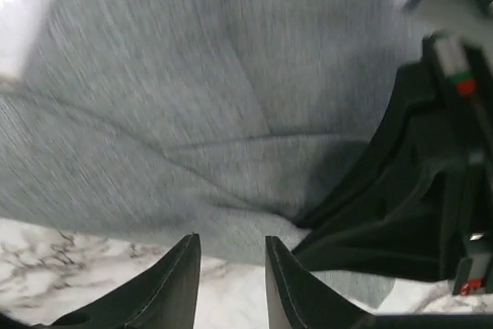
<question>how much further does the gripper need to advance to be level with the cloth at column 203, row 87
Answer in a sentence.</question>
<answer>Counting only the direction the gripper points, the cloth is ahead of the jaw tips by 75 mm.</answer>
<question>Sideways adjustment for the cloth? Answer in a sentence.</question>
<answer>The left-right offset of the cloth with respect to the end effector is 14 mm to the left.</answer>
